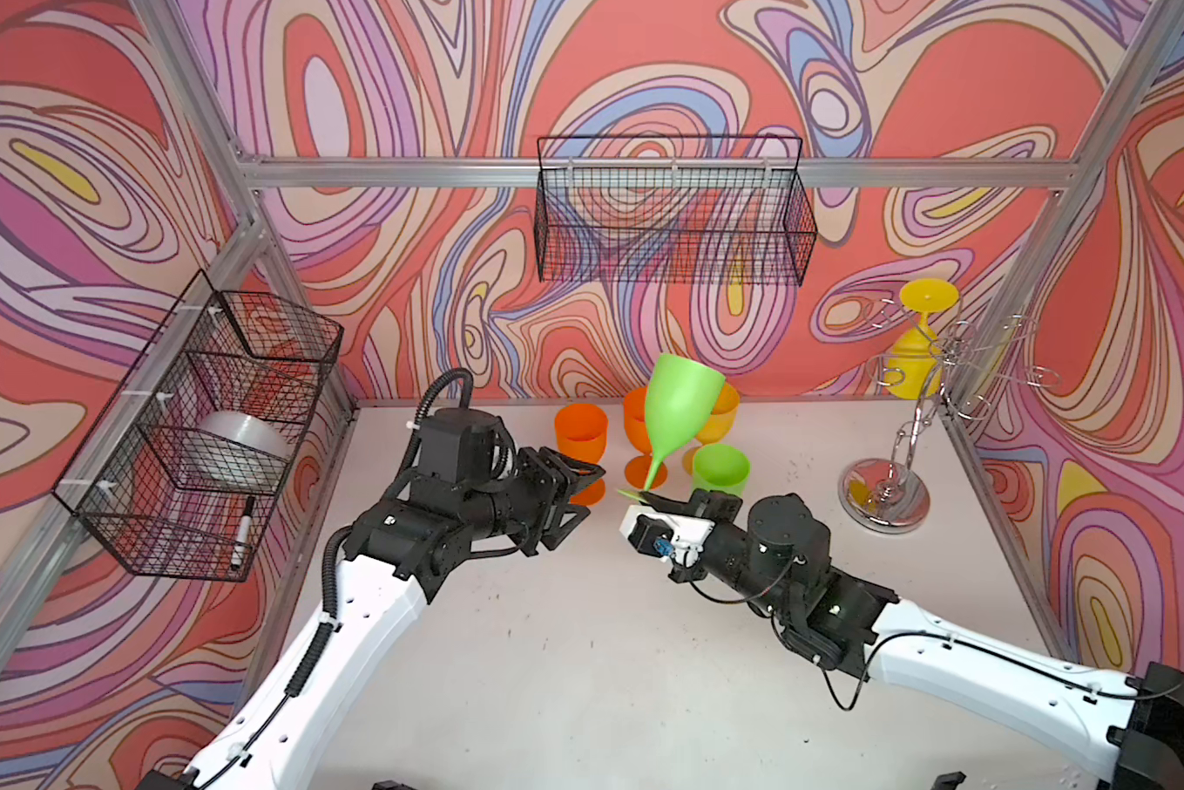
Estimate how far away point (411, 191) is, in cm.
96.9
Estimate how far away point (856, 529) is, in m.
1.059
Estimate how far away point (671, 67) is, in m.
0.857
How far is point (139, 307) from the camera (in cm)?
74.6
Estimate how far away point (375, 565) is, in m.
0.496
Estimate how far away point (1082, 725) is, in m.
0.438
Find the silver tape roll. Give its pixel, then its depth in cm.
(228, 449), 71.0 cm
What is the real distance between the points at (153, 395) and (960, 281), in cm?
119.0
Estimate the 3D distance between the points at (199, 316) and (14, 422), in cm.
25.7
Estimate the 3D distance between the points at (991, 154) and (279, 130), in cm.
101.7
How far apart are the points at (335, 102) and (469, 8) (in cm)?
22.2
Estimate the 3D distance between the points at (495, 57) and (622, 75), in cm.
16.9
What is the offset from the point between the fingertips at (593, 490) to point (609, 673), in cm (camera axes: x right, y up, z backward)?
1.5, -26.3, -15.9
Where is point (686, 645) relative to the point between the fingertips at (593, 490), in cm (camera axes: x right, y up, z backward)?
12.5, -23.2, -18.8
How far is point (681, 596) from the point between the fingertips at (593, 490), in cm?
33.3
